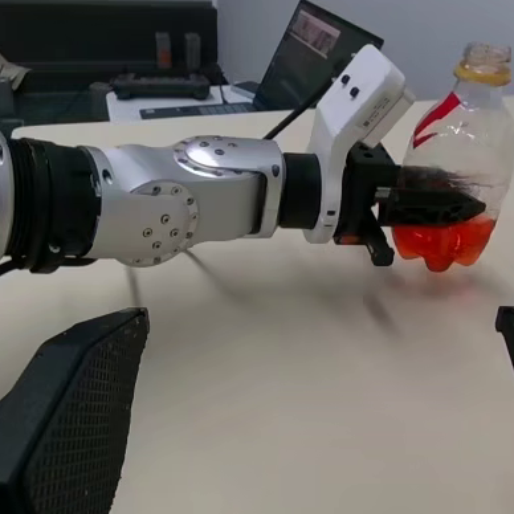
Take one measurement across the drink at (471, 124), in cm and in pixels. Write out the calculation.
True size ≈ 14.0 cm
Edges: (426, 263), (497, 48)
Size in the image = √((497 − 426)² + (263 − 48)²) = 226 px
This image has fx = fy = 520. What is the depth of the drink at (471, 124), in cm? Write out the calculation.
Depth = focal length × true size ÷ size in the image = 520 × 14.0 ÷ 226 = 32.2 cm
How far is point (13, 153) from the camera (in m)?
0.248
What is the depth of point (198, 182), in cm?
28.4
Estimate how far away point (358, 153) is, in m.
0.310
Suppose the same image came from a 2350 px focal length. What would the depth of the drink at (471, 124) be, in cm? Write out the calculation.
Depth = focal length × true size ÷ size in the image = 2350 × 14.0 ÷ 226 = 145.6 cm
